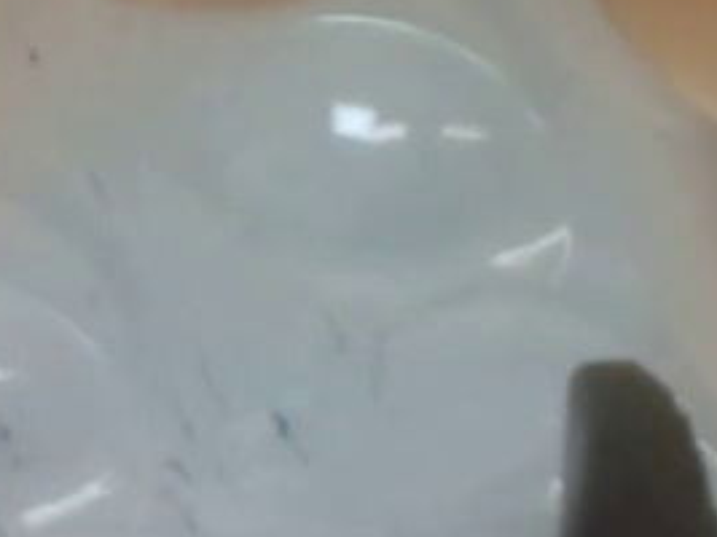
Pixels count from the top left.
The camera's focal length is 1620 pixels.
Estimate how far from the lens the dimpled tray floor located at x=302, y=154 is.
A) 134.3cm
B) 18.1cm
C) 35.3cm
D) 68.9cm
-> B) 18.1cm
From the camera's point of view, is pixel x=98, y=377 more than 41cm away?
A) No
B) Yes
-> A) No
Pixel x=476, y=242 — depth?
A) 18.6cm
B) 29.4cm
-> A) 18.6cm
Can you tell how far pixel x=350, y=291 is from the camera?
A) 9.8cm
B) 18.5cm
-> B) 18.5cm
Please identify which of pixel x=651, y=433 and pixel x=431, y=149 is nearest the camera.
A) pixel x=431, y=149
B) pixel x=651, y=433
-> B) pixel x=651, y=433
